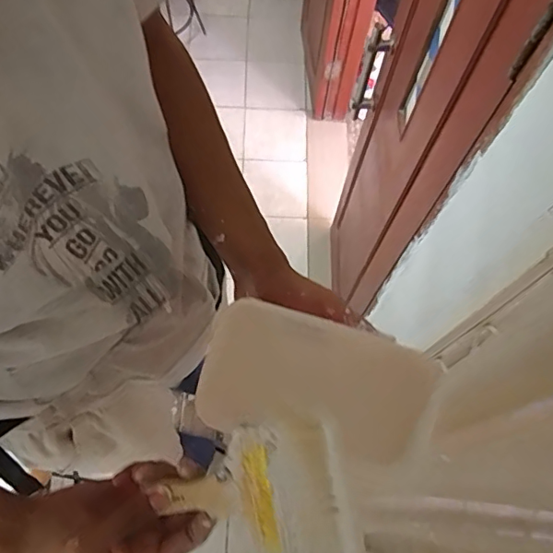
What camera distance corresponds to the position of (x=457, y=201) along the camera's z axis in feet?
2.803

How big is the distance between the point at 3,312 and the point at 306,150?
2286 mm

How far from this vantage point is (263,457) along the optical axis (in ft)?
1.129

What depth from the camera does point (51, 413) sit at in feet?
1.496

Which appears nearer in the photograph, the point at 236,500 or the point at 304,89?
the point at 236,500

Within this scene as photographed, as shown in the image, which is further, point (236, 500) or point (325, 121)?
point (325, 121)

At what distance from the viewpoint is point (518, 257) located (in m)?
0.619

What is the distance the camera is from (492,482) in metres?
0.547

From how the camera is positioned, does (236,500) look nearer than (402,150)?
Yes

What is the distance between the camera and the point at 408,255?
1076 millimetres

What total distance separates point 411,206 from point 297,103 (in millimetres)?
1678

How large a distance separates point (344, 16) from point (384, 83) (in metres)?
0.825

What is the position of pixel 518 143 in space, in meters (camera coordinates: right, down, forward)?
(0.308, -0.169, 0.656)

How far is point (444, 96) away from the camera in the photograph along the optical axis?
0.981 meters

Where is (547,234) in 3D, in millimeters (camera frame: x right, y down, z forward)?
(299, -46, 567)

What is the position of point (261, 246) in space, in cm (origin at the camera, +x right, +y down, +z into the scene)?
(-1.4, -2.8, 48.4)

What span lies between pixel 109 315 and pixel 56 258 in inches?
2.77

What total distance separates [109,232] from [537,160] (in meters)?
0.524

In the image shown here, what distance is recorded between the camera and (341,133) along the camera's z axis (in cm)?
256.3

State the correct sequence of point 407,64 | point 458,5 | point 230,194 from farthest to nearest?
point 407,64
point 458,5
point 230,194

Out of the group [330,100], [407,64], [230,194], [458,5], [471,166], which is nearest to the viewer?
[230,194]

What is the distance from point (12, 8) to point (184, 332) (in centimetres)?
34.9

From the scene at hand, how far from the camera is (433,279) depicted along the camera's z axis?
101.4 centimetres
